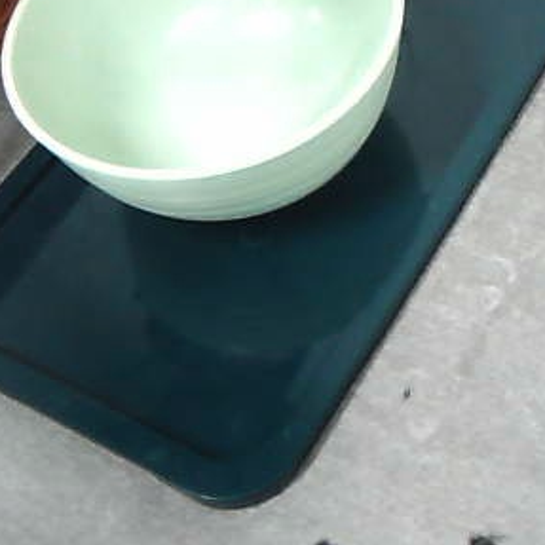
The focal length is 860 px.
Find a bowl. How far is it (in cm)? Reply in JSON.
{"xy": [200, 56], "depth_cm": 33.1}
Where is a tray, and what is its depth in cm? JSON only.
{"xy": [200, 346], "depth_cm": 29.6}
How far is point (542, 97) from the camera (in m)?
0.335
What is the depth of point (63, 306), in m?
0.309
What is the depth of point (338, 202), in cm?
31.8
